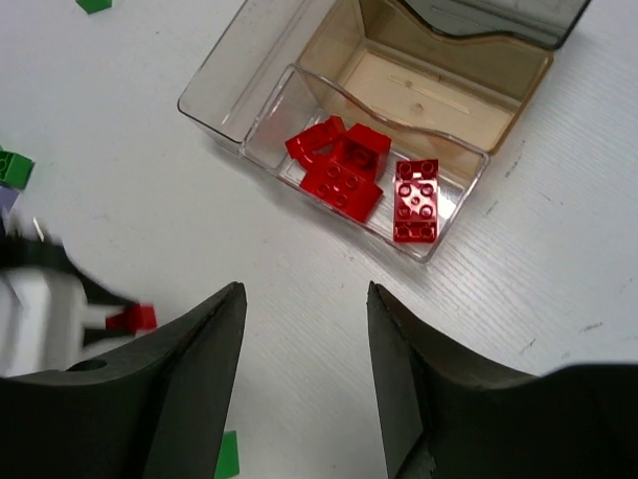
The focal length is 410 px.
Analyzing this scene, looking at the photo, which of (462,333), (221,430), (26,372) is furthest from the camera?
(462,333)

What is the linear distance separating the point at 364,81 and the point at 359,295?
188 millimetres

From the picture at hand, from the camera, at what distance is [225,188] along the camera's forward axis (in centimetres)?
37.5

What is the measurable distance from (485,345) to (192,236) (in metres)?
0.26

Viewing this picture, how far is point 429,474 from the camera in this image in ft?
0.23

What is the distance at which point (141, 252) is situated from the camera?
1.255ft

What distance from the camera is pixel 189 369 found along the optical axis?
8.6cm

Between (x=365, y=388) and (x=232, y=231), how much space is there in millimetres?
173

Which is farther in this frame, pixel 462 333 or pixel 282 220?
pixel 282 220

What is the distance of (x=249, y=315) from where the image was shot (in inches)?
13.44

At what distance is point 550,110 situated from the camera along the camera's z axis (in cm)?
31.6

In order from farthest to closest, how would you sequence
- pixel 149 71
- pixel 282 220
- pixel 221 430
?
pixel 149 71 > pixel 282 220 > pixel 221 430

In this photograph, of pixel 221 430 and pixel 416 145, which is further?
pixel 416 145

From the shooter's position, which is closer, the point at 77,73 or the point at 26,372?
the point at 26,372

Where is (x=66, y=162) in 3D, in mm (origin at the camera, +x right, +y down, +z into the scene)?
(-266, -81, 432)

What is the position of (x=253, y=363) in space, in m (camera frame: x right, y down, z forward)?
(-0.053, 0.101, 0.331)

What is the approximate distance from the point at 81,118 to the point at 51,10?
0.534 ft

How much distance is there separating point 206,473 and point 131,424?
5.0 cm

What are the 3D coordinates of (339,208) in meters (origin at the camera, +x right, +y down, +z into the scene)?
(0.016, -0.024, 0.315)

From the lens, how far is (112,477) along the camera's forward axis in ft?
0.20

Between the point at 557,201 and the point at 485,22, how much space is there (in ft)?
0.54

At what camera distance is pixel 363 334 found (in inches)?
12.37

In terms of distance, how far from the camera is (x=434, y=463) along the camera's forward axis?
0.218 ft
